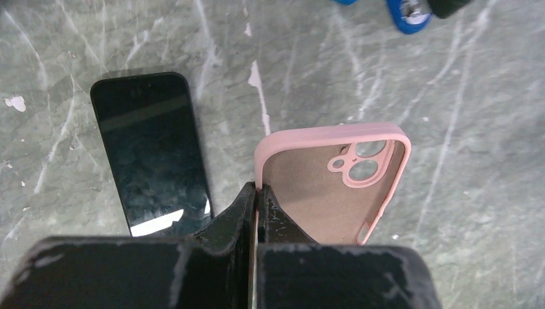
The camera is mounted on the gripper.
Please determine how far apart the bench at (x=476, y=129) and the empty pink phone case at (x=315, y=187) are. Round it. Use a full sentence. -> The empty pink phone case at (x=315, y=187) lies at a distance from the bench at (x=476, y=129) of about 10in.
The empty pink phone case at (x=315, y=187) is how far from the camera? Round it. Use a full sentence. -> Measured from the camera, the empty pink phone case at (x=315, y=187) is 6in away.
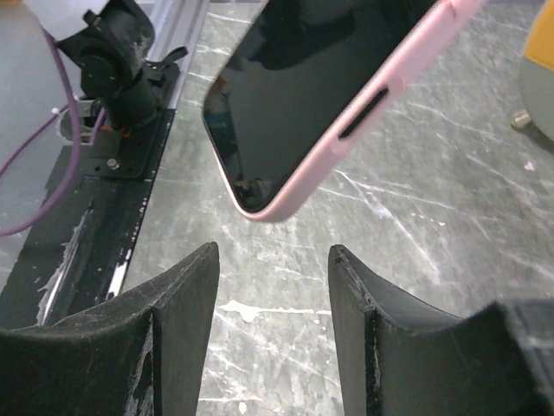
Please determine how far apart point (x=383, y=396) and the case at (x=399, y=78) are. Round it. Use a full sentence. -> The case at (x=399, y=78) lies at a distance from point (x=383, y=396) of about 3in.
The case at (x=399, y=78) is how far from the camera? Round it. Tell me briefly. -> Measured from the camera, the case at (x=399, y=78) is 4in away.
